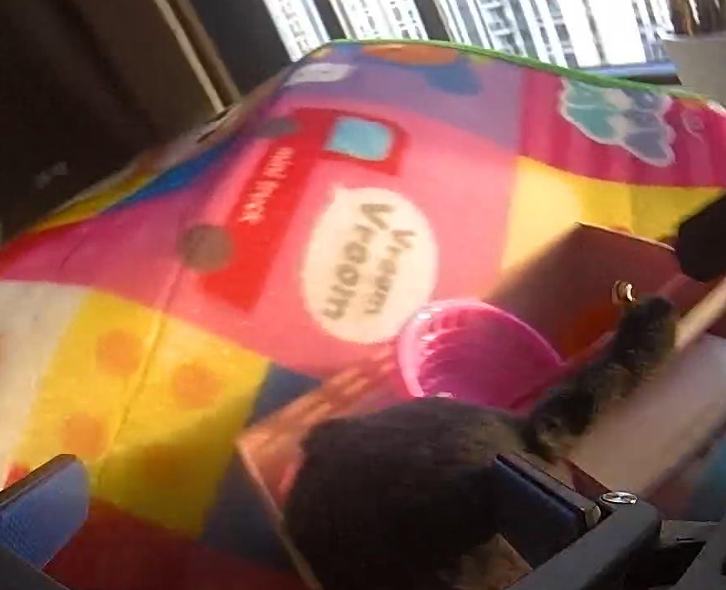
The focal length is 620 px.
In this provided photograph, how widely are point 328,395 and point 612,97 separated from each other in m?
0.341

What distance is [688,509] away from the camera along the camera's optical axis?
0.562ft

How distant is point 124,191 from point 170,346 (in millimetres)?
226

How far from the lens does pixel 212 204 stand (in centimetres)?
33.0

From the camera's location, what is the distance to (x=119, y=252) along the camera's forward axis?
1.039 feet

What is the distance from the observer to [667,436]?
0.622ft

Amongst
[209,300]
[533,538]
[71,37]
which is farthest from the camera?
[71,37]

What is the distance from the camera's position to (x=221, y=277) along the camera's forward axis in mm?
311

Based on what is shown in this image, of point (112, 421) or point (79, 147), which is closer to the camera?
point (112, 421)

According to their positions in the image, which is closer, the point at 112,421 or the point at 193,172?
the point at 112,421

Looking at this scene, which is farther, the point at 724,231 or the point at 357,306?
the point at 357,306

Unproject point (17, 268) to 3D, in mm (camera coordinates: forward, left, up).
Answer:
(335, 208, 17)

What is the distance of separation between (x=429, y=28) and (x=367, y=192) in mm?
2525

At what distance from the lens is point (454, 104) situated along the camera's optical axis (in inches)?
16.38

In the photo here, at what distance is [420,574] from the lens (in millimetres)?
141

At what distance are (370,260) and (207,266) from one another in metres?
0.087

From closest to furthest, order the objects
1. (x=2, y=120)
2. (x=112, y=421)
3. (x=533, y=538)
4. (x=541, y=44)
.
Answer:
(x=533, y=538) → (x=112, y=421) → (x=2, y=120) → (x=541, y=44)

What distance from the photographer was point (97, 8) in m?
0.583

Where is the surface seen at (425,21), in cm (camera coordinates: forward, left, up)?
(258.4, -30.2, 121.1)

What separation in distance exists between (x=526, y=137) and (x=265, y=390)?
0.251 m

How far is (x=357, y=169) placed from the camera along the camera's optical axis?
35.9 cm

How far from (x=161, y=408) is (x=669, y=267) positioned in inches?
9.75

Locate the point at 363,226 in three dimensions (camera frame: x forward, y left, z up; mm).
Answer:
(341, -1, 37)
